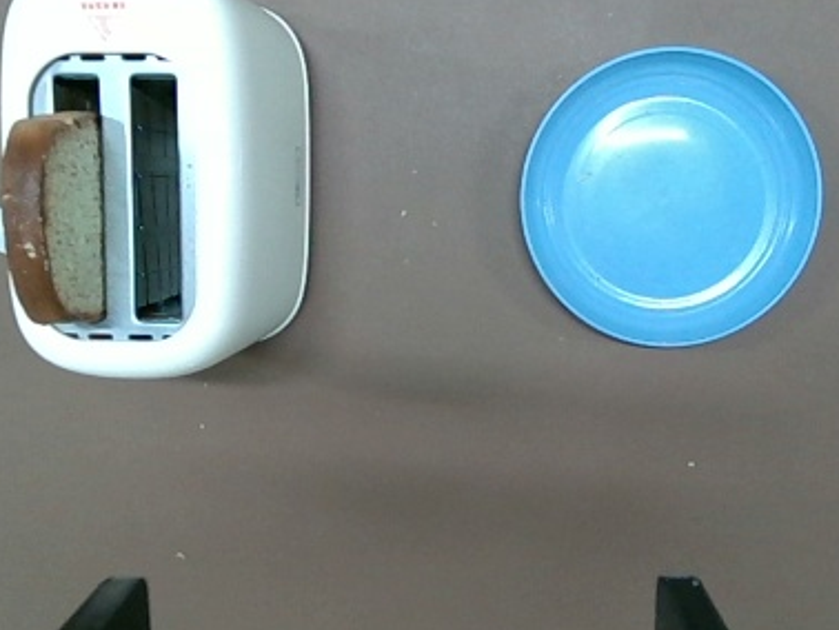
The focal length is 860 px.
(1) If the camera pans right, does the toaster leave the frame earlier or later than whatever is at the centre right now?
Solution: earlier
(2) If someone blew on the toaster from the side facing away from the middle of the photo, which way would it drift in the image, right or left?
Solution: right
